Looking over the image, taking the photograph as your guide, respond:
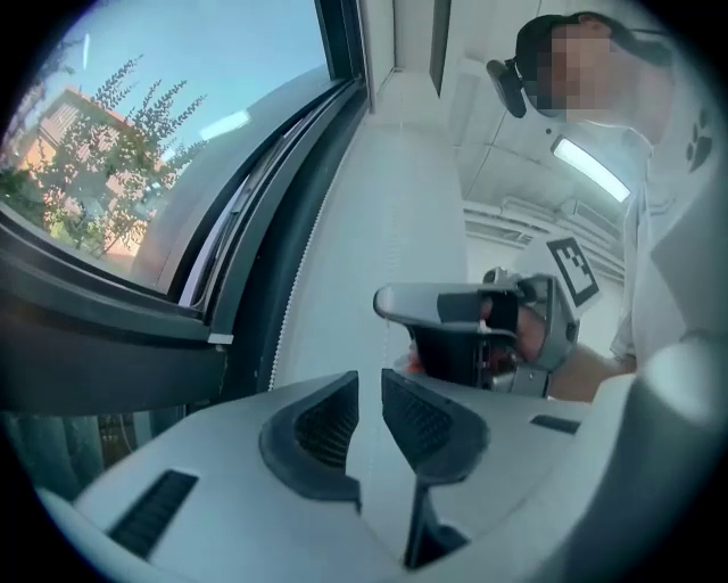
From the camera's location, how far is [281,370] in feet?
0.66

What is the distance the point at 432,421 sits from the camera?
2.53 inches

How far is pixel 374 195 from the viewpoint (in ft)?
0.84

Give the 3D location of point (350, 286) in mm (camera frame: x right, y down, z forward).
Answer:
(-19, -5, 219)

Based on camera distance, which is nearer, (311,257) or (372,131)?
(311,257)

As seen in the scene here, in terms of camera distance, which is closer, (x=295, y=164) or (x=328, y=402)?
(x=328, y=402)

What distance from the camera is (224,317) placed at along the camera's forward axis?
15.1 centimetres

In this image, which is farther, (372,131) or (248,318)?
(372,131)

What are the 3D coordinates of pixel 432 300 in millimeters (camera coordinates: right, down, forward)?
(44, 7, 110)

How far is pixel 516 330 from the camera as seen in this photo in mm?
95

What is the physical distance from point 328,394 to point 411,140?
1.482ft

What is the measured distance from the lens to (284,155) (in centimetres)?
20.3

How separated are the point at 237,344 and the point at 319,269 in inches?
5.62

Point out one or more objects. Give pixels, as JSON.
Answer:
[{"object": "long light", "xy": [589, 170]}]

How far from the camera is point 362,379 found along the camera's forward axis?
0.19 metres

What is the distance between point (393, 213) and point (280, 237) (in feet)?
0.54

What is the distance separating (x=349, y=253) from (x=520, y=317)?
201 millimetres

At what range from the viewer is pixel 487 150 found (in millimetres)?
1120
